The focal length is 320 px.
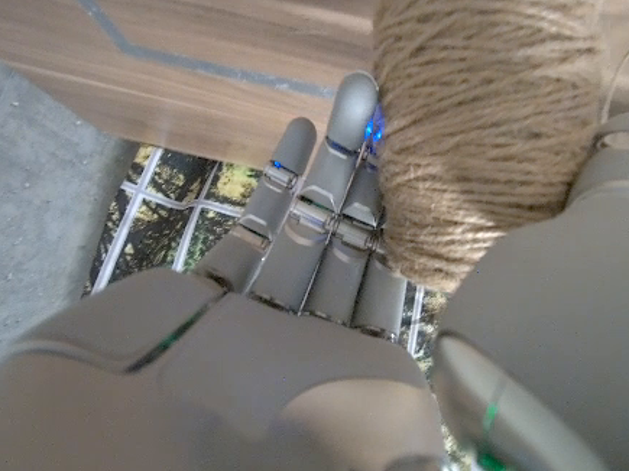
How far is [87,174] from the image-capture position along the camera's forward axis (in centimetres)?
61.5

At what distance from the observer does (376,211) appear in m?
0.108

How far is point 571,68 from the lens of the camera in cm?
7.2

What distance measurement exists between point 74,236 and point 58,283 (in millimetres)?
75

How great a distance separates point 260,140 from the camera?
465 mm

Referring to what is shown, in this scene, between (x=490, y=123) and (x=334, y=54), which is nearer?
(x=490, y=123)

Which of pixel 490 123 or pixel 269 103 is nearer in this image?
pixel 490 123

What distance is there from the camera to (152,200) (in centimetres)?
60.6

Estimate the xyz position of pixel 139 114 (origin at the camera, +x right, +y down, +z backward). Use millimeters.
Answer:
(-245, -160, -508)

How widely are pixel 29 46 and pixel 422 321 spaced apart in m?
0.598

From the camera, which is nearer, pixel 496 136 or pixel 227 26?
pixel 496 136

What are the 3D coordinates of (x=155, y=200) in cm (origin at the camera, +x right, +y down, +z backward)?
(-26.8, -5.6, -60.6)

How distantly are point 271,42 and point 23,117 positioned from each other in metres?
0.428

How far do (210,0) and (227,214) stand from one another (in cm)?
35.1

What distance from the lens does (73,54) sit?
1.320ft

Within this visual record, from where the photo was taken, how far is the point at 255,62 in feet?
1.014

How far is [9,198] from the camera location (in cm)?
51.4

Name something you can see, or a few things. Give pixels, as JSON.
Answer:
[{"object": "thread spool", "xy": [486, 106]}]
